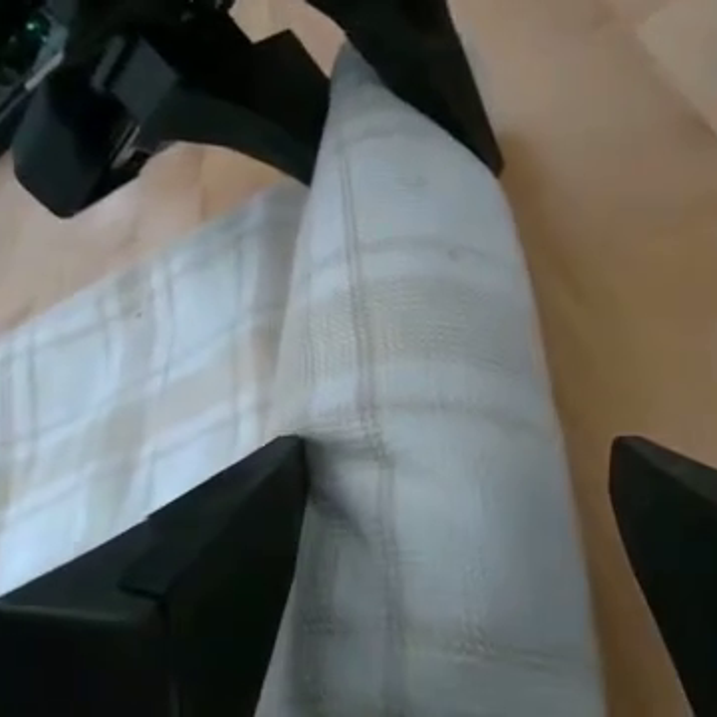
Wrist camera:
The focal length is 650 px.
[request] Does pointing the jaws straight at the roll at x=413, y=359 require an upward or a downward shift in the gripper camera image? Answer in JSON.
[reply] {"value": "up"}
